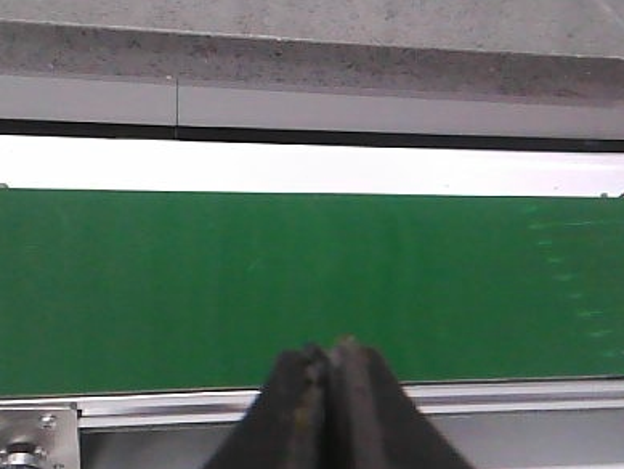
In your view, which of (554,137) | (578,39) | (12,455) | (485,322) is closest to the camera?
(12,455)

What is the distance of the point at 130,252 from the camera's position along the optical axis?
42.3cm

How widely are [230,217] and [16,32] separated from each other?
23.1cm

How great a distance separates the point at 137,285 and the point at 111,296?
0.048 feet

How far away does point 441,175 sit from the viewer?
0.635 metres

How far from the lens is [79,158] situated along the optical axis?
1.960 ft

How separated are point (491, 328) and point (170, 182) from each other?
28.2 cm

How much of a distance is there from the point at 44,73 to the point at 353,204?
0.266 m

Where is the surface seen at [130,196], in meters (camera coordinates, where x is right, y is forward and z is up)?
(-0.106, 0.460, 0.022)

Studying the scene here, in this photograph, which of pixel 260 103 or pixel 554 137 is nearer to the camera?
pixel 260 103

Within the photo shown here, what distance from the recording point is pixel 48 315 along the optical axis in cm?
38.3

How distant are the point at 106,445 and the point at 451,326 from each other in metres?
0.188

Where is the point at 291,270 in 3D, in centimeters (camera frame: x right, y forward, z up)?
(-1.1, 42.7, -2.0)

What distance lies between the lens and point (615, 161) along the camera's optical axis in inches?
26.73

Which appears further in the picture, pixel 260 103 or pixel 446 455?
pixel 260 103

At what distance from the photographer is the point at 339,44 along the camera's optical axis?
58.7 centimetres

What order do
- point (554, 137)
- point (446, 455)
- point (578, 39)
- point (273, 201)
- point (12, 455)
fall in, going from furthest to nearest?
point (554, 137)
point (578, 39)
point (273, 201)
point (12, 455)
point (446, 455)

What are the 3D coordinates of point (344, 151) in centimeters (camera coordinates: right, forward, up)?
(2.6, 64.6, 6.8)

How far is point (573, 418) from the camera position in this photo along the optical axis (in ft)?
1.508

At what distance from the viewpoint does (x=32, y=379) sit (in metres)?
0.352

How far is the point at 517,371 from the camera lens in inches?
15.19

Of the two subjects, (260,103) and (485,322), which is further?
(260,103)
